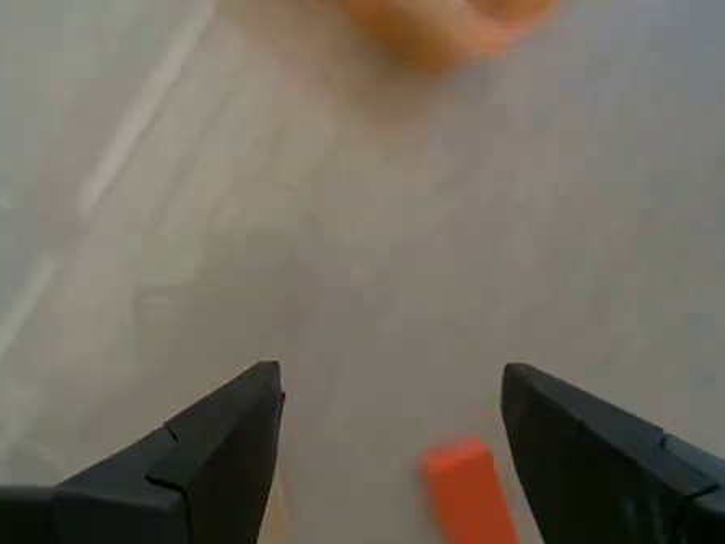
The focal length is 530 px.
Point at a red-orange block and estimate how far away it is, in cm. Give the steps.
Position in the image: (463, 486)
Opposite edges: (442, 524), (505, 504)
Size in pixels = √((505 - 442)² + (524 - 504)²) = 66 px
Physical size ≈ 3.0 cm
Distance from the camera = focal length × physical size / size in pixels = 530 × 3.0 / 66 = 24.1 cm
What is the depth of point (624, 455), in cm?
6.7
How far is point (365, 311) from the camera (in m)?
0.230
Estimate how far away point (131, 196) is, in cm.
20.9
